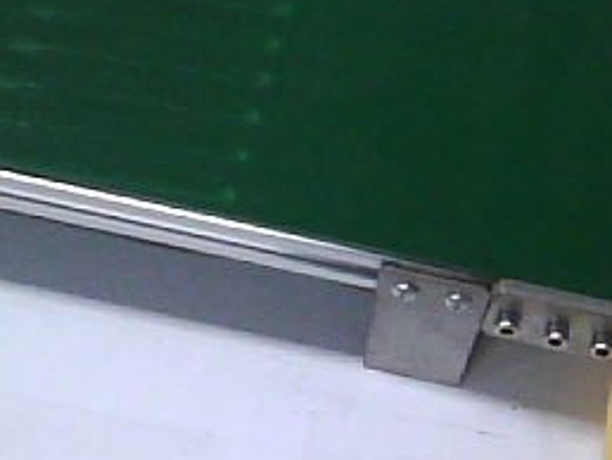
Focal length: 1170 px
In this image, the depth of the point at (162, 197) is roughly 34.2cm.
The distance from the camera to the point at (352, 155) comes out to 35.2cm.
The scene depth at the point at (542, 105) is 36.5cm.
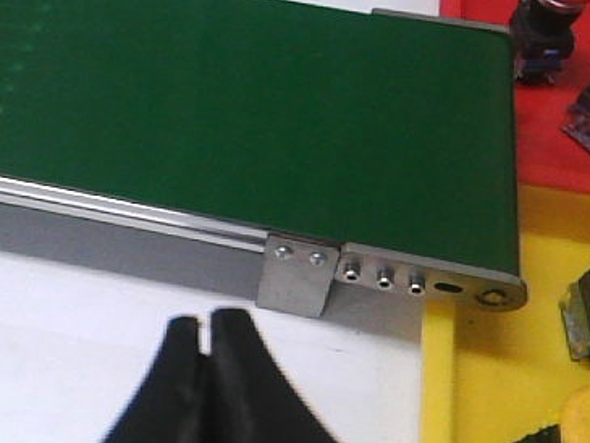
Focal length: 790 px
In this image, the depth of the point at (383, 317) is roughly 42.1cm.
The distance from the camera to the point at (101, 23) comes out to 41.1cm.
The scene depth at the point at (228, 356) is 9.9cm.
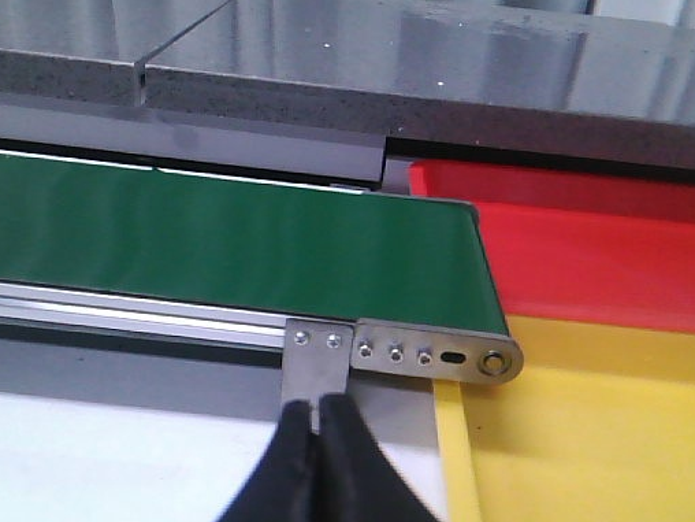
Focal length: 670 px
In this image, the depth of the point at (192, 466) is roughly 32.3cm.
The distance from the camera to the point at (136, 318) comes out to 32.2cm.
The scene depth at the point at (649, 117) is 59.4cm.
